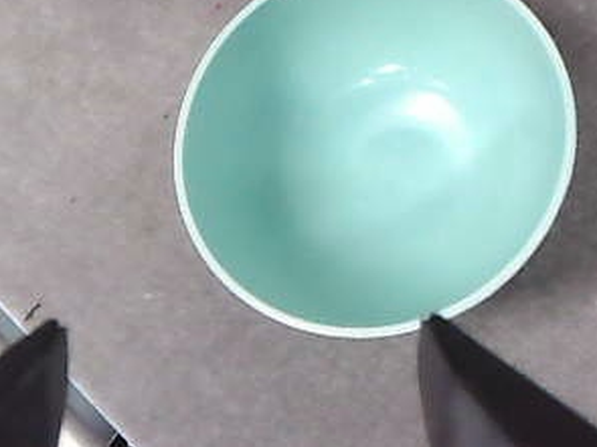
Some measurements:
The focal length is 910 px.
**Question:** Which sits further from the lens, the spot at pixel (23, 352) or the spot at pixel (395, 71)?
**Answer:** The more distant is the spot at pixel (395, 71).

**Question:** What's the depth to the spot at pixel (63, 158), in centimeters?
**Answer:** Maybe 36.2 cm.

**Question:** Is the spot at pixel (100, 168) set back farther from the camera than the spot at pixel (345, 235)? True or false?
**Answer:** True

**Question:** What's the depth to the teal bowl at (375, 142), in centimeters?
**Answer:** 31.5 cm from the camera.

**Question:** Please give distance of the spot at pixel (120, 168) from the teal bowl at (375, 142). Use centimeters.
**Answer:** 10.4 cm or so.

